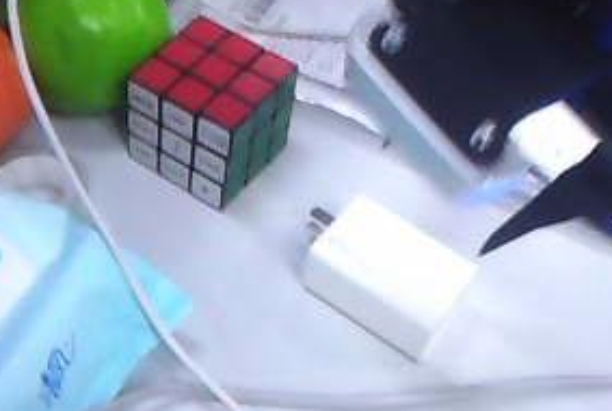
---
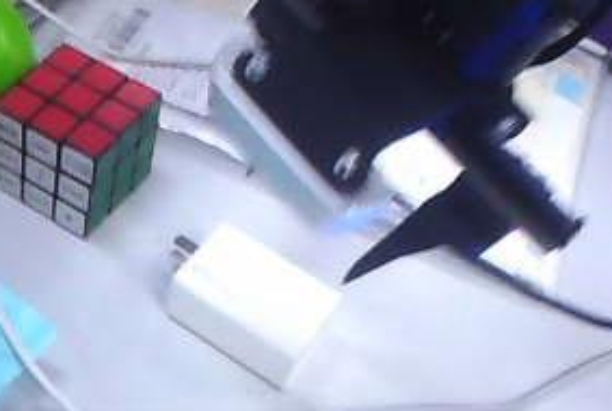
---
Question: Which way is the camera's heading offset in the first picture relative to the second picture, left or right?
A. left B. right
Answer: A

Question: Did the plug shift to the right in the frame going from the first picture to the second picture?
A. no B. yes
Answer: A

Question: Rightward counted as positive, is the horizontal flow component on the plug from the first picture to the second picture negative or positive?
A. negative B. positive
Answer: A

